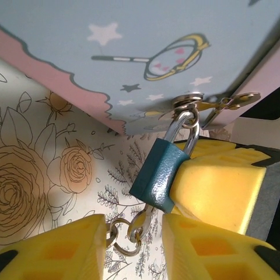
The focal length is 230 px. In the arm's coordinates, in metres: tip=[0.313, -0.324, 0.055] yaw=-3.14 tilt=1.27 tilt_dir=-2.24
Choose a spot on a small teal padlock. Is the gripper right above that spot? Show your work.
Small teal padlock: pixel (160, 176)
Spot straight below the gripper: (63, 225)
Offset right in the picture ≈ -0.006 m (measured parallel to the ground, though from here the point appears right of the landing spot)
Offset up in the picture ≈ 0.017 m
Picture right, in the arm's axes = (cos(yaw), sin(yaw)) = (cos(-3.14), sin(-3.14)) = (-1.000, -0.002)
Picture up, in the arm's axes = (-sin(yaw), cos(yaw)) = (0.002, -1.000)
Move = offset right × picture right + offset up × picture up = -0.006 × (-1.000, -0.002) + 0.017 × (0.002, -1.000) = (0.006, -0.017) m
New position = tip + move = (0.313, -0.324) + (0.006, -0.017) = (0.319, -0.341) m
Length of the move = √(0.006² + (-0.017)²) = 0.018 m
Lined up (within 0.02 m)? 0.018 < 0.02, so yes
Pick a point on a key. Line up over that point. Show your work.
Key: pixel (147, 220)
Spot straight below the gripper: (63, 225)
Offset right in the picture ≈ 0.015 m
Offset up in the picture ≈ 0.002 m
Picture right, in the arm's axes = (cos(yaw), sin(yaw)) = (cos(-3.14), sin(-3.14)) = (-1.000, -0.002)
Picture up, in the arm's axes = (-sin(yaw), cos(yaw)) = (0.002, -1.000)
Move = offset right × picture right + offset up × picture up = 0.015 × (-1.000, -0.002) + 0.002 × (0.002, -1.000) = (-0.015, -0.002) m
New position = tip + move = (0.313, -0.324) + (-0.015, -0.002) = (0.298, -0.326) m
Length of the move = √((-0.015)² + (-0.002)²) = 0.015 m
Lined up to begin with (within 0.02 m)? 0.015 < 0.02, so yes
